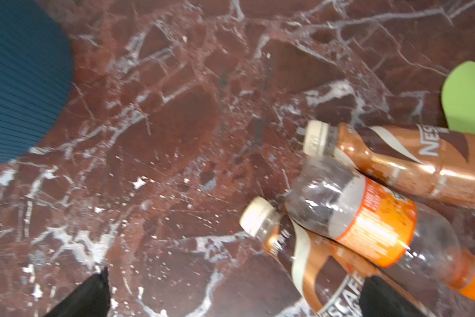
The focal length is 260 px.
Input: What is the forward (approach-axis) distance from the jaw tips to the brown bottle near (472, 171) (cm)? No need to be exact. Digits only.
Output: 10
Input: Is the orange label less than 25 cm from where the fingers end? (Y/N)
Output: Y
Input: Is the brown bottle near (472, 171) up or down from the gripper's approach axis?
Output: down
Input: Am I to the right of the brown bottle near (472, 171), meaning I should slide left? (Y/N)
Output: N
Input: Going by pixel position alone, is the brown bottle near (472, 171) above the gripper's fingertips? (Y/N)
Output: Y
